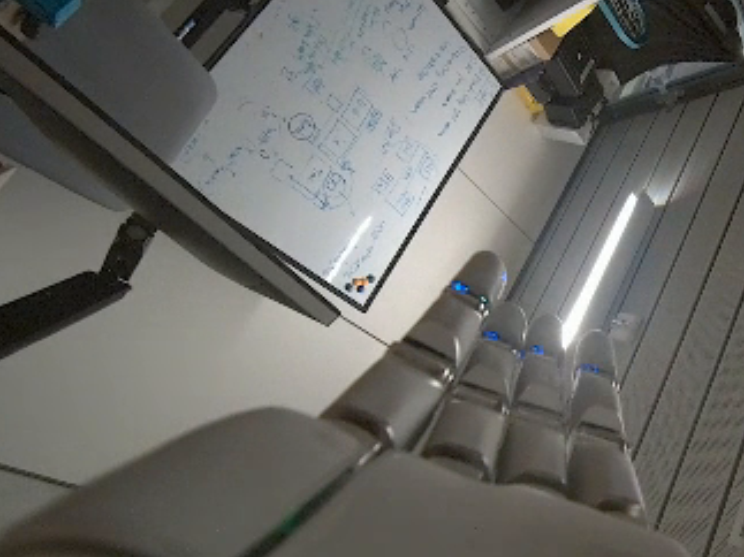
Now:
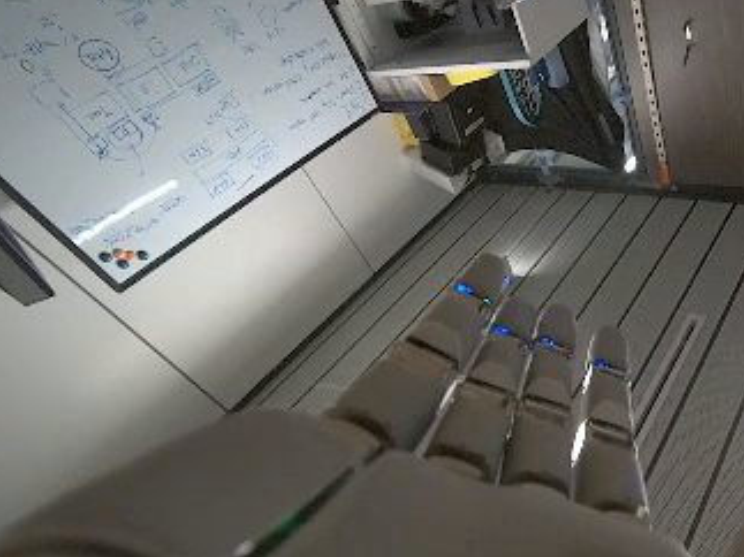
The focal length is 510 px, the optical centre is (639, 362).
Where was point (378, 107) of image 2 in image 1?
[502, 86]
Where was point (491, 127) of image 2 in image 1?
[602, 65]
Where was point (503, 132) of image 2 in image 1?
[614, 65]
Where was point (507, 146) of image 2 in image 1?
[621, 78]
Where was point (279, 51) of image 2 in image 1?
[416, 68]
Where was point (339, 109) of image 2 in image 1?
[473, 101]
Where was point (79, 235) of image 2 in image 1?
[329, 275]
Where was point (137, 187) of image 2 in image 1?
[353, 225]
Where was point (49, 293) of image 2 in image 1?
[338, 313]
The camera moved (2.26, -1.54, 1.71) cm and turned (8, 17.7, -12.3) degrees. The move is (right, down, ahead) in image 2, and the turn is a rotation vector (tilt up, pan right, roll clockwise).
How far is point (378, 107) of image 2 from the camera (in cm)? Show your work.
Match in image 1: (502, 86)
Lens distortion: small, but non-square pixels can throw off triangulation
Depth ≈ 220.0 cm
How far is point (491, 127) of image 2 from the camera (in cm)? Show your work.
Match in image 1: (602, 65)
Lens distortion: small, but non-square pixels can throw off triangulation
Depth ≈ 249.8 cm
